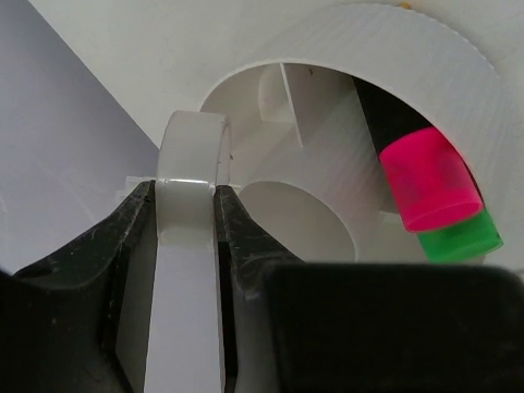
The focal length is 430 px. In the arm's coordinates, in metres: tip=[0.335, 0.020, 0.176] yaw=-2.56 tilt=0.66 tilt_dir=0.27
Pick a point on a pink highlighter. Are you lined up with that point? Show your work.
Pink highlighter: pixel (433, 185)
Where the gripper would land, going straight down: (187, 194)
Offset right in the image ≈ 0.067 m
Offset up in the image ≈ 0.005 m
Image right, in the arm's axes = (cos(yaw), sin(yaw)) = (cos(-2.56), sin(-2.56)) = (-0.836, -0.549)
Image up, in the arm's axes = (-sin(yaw), cos(yaw)) = (0.549, -0.836)
Move = offset right · image right + offset up · image up = 0.067 · (-0.836, -0.549) + 0.005 · (0.549, -0.836) = (-0.053, -0.041) m
Goal = tip + move = (0.335, 0.020) + (-0.053, -0.041) = (0.282, -0.021) m
Length of the move = √((-0.053)² + (-0.041)²) = 0.067 m
Lined up (within 0.02 m)? 0.067 ≥ 0.02, so no
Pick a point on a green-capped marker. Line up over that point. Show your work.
Green-capped marker: pixel (474, 237)
Where the gripper would land, going straight down: (187, 194)
Offset right in the image ≈ 0.087 m
Offset up in the image ≈ -0.010 m
Image right, in the arm's axes = (cos(yaw), sin(yaw)) = (cos(-2.56), sin(-2.56)) = (-0.836, -0.549)
Image up, in the arm's axes = (-sin(yaw), cos(yaw)) = (0.549, -0.836)
Move = offset right · image right + offset up · image up = 0.087 · (-0.836, -0.549) + (-0.010) · (0.549, -0.836) = (-0.078, -0.039) m
Goal = tip + move = (0.335, 0.020) + (-0.078, -0.039) = (0.257, -0.019) m
Length of the move = √((-0.078)² + (-0.039)²) = 0.087 m
Already lined up (within 0.02 m)? 0.087 ≥ 0.02, so no
